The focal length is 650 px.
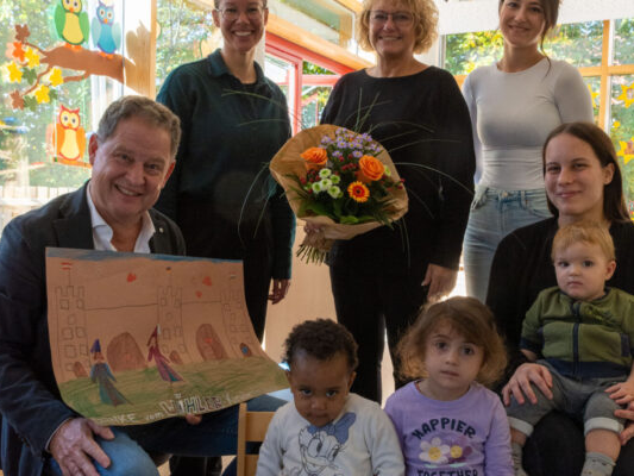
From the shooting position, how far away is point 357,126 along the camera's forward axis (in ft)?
7.29

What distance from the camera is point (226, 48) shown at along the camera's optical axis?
2.43 m

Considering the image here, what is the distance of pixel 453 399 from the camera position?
5.45 ft

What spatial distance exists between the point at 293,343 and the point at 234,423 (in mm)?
286

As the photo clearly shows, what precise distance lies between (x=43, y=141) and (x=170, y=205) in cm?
135

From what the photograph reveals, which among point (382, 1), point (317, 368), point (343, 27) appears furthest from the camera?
point (343, 27)

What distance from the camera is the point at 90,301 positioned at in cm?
153

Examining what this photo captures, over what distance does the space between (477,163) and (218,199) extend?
1199mm

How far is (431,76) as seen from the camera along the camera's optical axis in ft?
7.41

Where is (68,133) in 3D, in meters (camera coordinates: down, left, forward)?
(-0.54, 1.29, 3.40)

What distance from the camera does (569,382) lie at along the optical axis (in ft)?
5.81

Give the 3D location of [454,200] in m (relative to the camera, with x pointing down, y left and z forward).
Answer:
(-0.13, -0.48, 2.23)

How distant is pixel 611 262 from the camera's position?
6.11ft

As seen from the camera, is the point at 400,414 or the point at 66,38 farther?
the point at 66,38

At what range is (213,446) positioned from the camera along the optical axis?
1.70 meters

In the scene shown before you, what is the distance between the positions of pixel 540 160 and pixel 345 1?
4.74 meters

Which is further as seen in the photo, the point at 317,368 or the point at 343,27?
the point at 343,27

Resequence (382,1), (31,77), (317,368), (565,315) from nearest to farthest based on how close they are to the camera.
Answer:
(317,368) < (565,315) < (382,1) < (31,77)

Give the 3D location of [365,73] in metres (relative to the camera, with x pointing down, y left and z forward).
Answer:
(-0.60, -0.18, 2.35)

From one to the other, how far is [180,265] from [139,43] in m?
2.42

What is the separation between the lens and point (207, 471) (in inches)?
93.4

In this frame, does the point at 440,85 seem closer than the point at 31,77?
Yes

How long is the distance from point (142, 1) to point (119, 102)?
237cm
